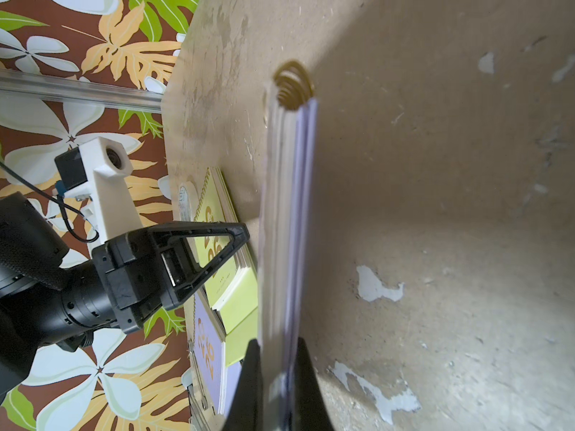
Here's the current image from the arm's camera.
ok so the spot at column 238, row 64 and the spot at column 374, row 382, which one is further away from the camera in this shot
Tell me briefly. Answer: The more distant is the spot at column 238, row 64.
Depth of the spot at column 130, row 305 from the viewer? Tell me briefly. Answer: It's roughly 18.0 cm from the lens.
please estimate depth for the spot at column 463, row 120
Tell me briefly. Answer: About 10.6 cm from the camera.
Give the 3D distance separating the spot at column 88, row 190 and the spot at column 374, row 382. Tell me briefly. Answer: I get 27.5 cm.
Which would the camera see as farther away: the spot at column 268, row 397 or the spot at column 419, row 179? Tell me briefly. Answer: The spot at column 419, row 179 is more distant.
